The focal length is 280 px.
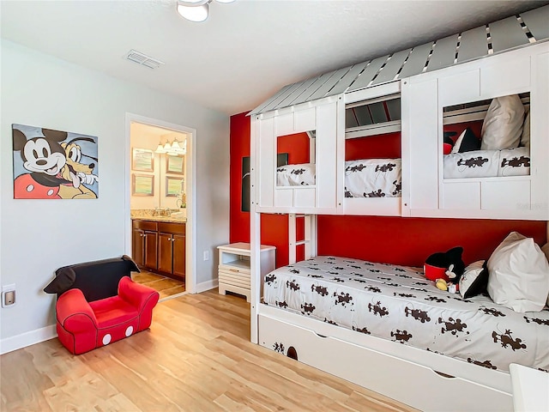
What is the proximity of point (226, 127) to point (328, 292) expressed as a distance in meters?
2.92

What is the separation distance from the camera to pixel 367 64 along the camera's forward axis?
7.41 feet

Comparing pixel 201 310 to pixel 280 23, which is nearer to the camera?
pixel 280 23

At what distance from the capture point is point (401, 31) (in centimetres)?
200

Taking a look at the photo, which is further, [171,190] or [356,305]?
[171,190]

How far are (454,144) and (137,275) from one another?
14.5 ft

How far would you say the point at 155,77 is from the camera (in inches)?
112

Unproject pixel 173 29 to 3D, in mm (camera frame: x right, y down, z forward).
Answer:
(-725, -1268, 2012)

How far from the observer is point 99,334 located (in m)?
2.29

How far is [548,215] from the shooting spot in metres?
1.36

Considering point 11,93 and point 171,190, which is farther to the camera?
point 171,190

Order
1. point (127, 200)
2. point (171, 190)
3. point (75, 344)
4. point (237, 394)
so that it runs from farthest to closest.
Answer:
point (171, 190) → point (127, 200) → point (75, 344) → point (237, 394)

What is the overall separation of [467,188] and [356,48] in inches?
54.8

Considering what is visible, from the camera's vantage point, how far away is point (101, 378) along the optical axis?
75.1 inches

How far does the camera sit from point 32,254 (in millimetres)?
2367

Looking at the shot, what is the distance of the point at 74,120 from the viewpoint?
2.59 metres

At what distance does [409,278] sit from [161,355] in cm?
201

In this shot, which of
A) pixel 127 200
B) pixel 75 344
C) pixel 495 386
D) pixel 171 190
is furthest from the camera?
pixel 171 190

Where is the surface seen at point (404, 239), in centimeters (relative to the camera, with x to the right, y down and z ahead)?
(120, 31, 258)

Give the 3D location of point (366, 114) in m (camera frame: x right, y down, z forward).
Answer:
(0.86, -0.86, 2.62)

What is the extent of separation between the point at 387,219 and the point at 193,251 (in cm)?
240

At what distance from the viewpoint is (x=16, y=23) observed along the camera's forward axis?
6.49 feet

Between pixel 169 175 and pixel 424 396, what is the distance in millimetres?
4939
